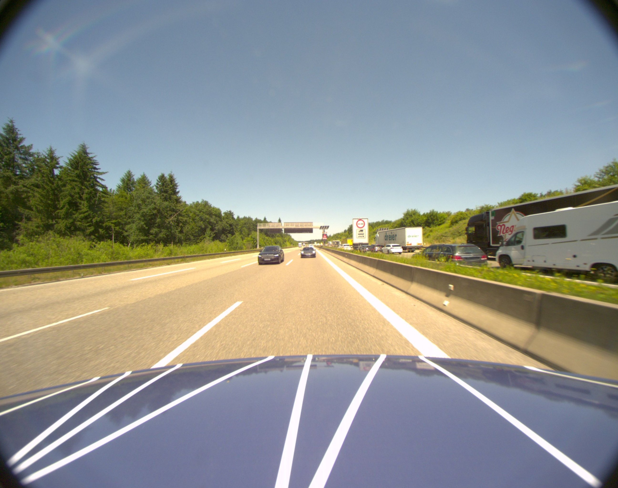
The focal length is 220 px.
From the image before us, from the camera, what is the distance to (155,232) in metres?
55.7

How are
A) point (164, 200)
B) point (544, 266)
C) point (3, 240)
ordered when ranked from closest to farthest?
point (544, 266) < point (3, 240) < point (164, 200)

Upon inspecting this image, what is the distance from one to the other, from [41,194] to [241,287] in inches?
2381

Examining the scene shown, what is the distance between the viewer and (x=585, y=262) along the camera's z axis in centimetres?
810

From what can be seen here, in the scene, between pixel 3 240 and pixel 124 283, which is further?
pixel 3 240

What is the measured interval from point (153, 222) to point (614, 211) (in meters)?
76.3

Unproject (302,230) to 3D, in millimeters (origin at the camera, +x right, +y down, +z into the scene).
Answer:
(-2421, -5116, 69852)

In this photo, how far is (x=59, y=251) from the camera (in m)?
18.6

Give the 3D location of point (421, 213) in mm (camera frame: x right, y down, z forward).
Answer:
(34179, -10119, 66438)

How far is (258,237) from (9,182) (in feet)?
177

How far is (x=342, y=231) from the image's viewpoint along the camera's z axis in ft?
58.7

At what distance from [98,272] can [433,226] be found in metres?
59.3

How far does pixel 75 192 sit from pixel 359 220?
5751 centimetres

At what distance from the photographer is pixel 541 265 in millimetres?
9652

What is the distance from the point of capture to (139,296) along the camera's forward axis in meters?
7.86

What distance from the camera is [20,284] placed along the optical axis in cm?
1069

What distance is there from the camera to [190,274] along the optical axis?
14166mm

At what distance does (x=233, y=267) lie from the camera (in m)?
17.7

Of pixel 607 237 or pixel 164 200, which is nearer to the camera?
pixel 607 237

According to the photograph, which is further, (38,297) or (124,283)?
(124,283)

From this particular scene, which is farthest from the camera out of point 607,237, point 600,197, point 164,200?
point 164,200

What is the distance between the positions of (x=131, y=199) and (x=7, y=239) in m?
25.9

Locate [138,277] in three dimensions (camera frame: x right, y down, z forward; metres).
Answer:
(-10.61, 1.91, 13.38)
